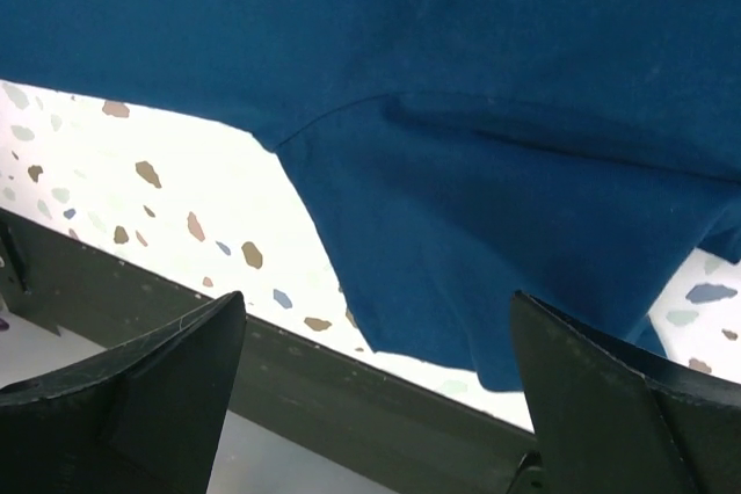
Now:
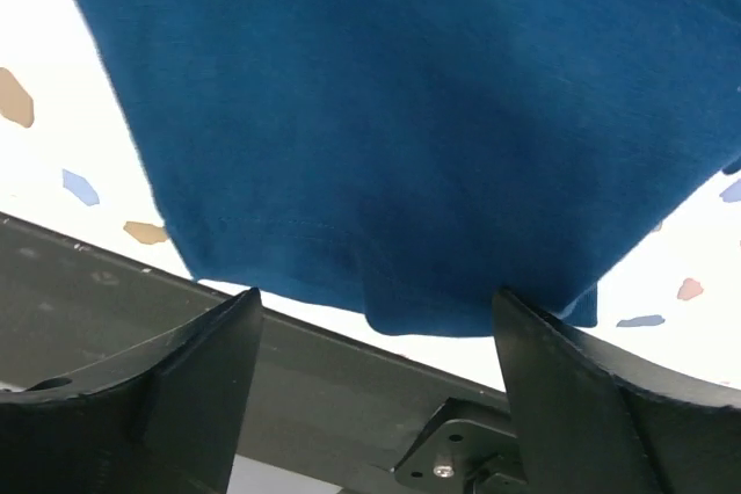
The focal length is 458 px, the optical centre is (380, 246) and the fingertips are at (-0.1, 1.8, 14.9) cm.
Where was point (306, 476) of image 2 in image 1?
out of view
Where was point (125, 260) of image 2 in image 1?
[306, 340]
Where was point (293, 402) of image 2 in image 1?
[414, 444]
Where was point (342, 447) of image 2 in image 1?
[455, 486]
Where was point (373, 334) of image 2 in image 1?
[477, 392]
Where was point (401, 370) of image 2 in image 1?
[486, 424]
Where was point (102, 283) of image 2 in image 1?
[293, 354]
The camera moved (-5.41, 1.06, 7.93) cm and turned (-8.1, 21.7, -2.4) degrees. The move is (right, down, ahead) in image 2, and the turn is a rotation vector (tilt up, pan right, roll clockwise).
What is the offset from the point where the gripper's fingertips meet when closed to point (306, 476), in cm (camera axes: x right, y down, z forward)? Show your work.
Match in image 1: out of view, so can't triangulate
Estimated depth ≈ 25.2 cm
Right of the camera = (x − centre x) × depth / focal length = (306 − 380) × 25.2 / 458 = -4.1 cm
Down from the camera = (y − centre y) × depth / focal length = (476 − 246) × 25.2 / 458 = 12.7 cm
Offset = (right, down, depth) − fingertips = (-4.1, 12.7, 25.2) − (-0.1, 1.8, 14.9) = (-4.0, 10.9, 10.3) cm
If I closed now, would that point be between the fingertips? no
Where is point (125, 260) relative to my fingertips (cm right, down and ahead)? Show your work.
Match in image 1: (306, 340)
Lens distortion: small
With the camera's turn undone = (306, 340) rotated by (8.1, -21.7, 2.4) degrees = (106, 275)
Parallax in x = 106 − 125 = -19 px
Pixels from centre = 106 − 380 = -274 px
Depth = (focal length × move right − pixels from centre × move ahead) / parallax = (458 × (-5.41) − (-274) × 7.93) / (-19) = (-2477.78 − (-2172.82)) / (-19) = -304.96 / (-19) = 16.1 cm
Right of the camera = (x − centre x) × depth / focal length = (125 − 380) × 16.1 / 458 = -9.0 cm
Down from the camera = (y − centre y) × depth / focal length = (260 − 246) × 16.1 / 458 = 0.5 cm
Offset = (right, down, depth) − fingertips = (-9.0, 0.5, 16.1) − (-0.1, 1.8, 14.9) = (-8.9, -1.3, 1.2) cm
If I closed now, would that point be between the fingertips? no
